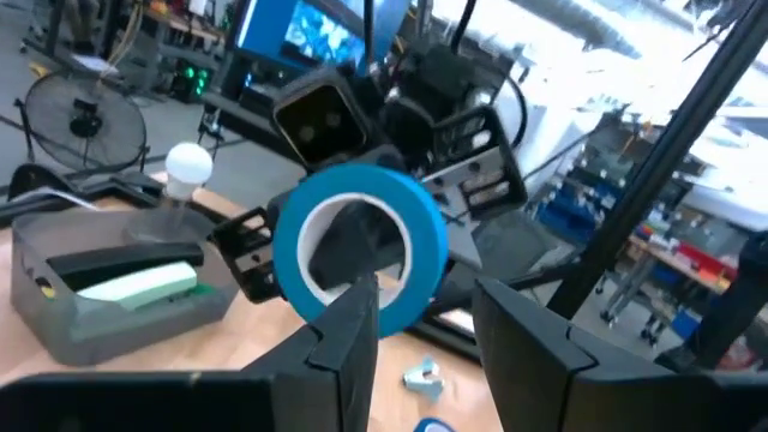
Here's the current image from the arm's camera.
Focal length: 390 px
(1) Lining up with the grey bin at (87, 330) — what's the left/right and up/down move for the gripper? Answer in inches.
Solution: In the plane normal to the approach direction, the tool must move to align with the grey bin by 10.5 inches left and 5.7 inches down.
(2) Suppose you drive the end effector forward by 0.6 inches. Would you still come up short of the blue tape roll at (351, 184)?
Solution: Yes.
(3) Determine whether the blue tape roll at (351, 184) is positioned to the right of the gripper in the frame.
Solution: No.
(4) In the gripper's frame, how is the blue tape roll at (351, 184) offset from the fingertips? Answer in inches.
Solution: In gripper coordinates, the offset from the fingertips to the blue tape roll at (351, 184) is 0.9 inches left, 0.9 inches up and 1.3 inches forward.
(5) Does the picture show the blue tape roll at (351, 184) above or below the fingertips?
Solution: In the picture, the blue tape roll at (351, 184) is above the fingertips.
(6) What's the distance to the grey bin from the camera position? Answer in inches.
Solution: From the viewpoint of this photo, the grey bin is 12.9 inches away.
